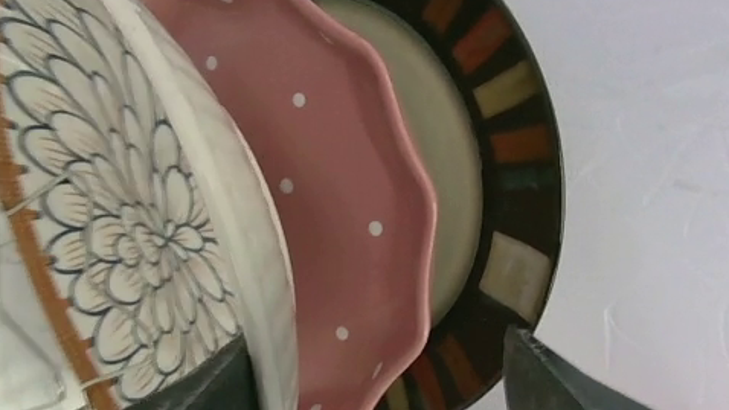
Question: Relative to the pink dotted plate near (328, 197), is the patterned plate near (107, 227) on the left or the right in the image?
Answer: left

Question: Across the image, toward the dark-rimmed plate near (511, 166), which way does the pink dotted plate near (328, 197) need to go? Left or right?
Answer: right

